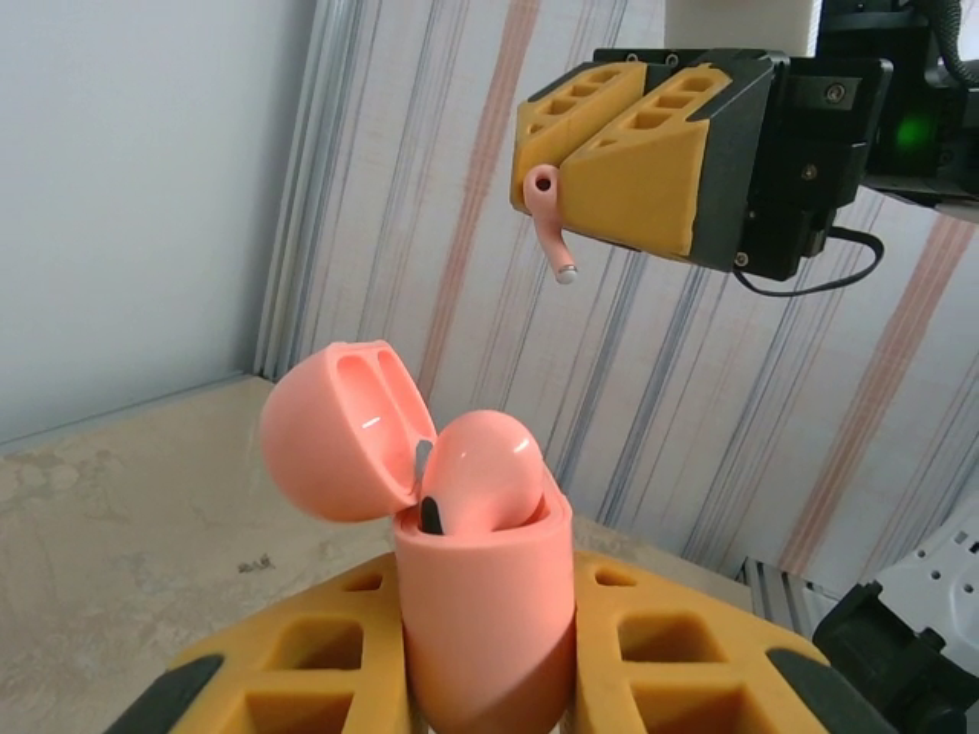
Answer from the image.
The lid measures 20 mm across.
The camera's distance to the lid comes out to 64 mm.
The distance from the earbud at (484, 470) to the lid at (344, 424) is 16 mm.
